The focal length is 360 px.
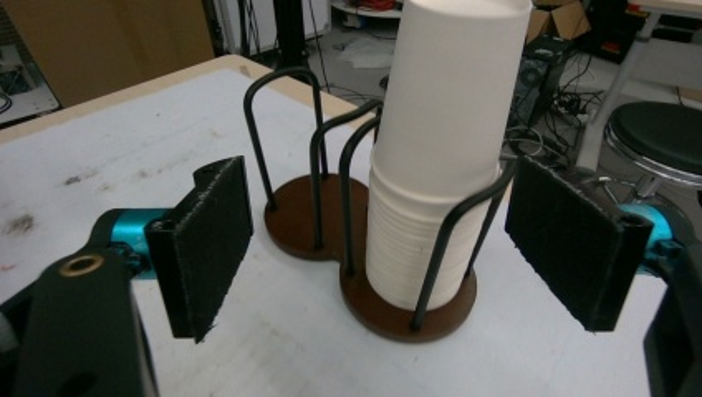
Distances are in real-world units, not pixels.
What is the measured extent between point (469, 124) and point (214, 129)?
37.8cm

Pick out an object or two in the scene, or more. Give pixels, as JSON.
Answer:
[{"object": "dark brown holder", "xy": [360, 248]}]

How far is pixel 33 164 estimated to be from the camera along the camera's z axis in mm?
403

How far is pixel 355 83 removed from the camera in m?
2.047

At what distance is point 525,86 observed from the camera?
1521 millimetres

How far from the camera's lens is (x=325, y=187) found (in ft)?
1.185

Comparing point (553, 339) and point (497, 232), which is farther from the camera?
point (497, 232)

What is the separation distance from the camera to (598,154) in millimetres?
1411

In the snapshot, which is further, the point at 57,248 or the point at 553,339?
the point at 57,248

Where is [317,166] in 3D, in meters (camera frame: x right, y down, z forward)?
(-0.023, -0.022, 0.245)

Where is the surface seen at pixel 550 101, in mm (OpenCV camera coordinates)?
(959, -462, 1717)

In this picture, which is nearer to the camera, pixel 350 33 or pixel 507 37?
pixel 507 37

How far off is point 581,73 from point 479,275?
7.821 ft

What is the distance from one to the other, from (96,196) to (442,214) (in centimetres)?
35.4

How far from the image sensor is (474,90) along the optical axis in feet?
0.506

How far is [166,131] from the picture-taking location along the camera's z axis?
457 mm

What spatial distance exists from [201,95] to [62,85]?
146.0cm

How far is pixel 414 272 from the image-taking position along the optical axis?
0.231 m
